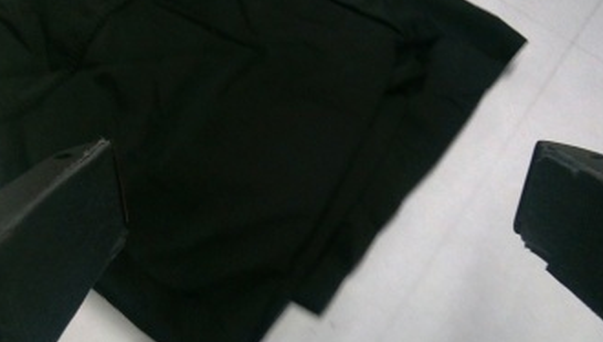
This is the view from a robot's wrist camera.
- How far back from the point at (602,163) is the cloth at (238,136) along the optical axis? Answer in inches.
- 2.9 inches.
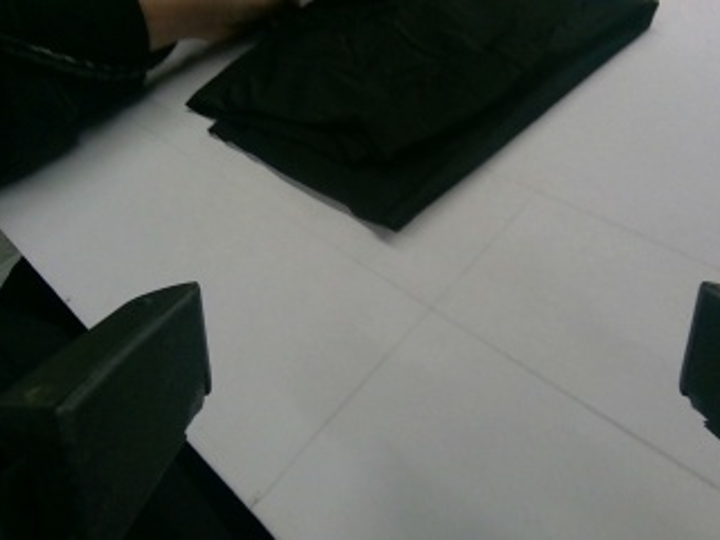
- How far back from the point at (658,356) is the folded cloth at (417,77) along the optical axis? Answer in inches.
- 4.8 inches.
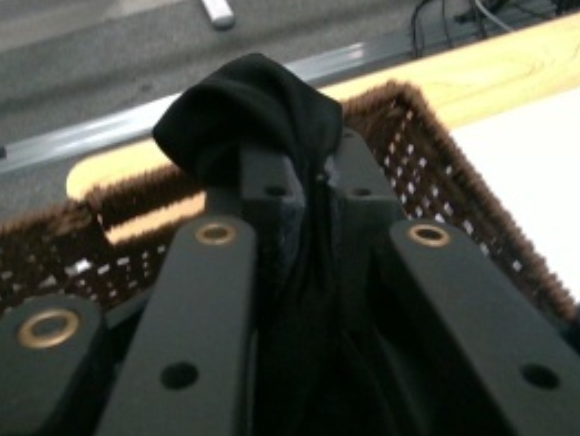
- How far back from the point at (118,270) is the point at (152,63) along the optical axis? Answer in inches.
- 42.7 inches.
